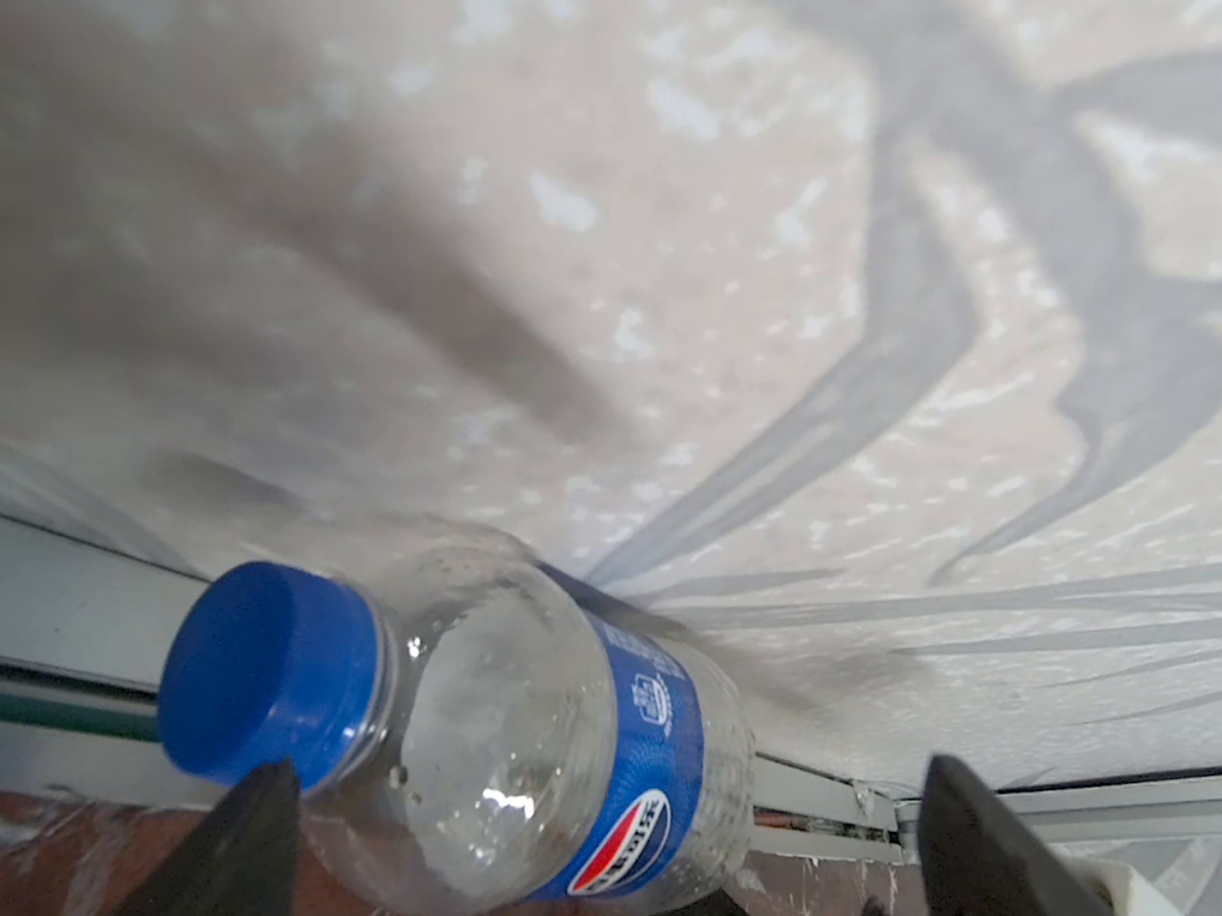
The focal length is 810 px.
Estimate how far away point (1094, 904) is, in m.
0.070
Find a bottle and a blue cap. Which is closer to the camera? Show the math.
Bottle: at (518, 753), depth: about 13.4 cm
Blue cap: at (270, 673), depth: about 10.3 cm
Comparison: 10.3 < 13.4
Answer: blue cap
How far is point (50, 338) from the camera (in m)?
0.102
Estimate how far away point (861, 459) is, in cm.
15.0
